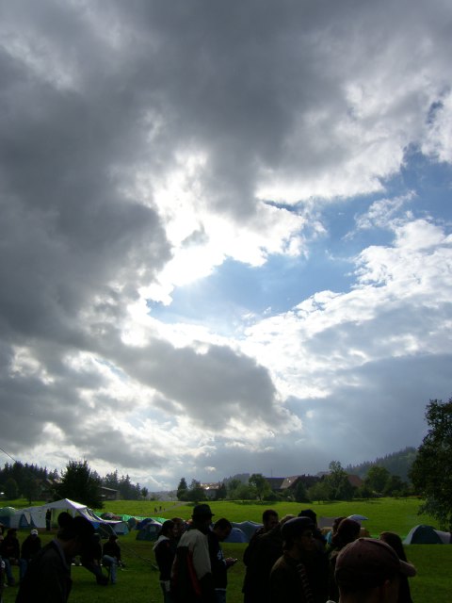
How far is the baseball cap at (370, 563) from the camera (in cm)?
151.0
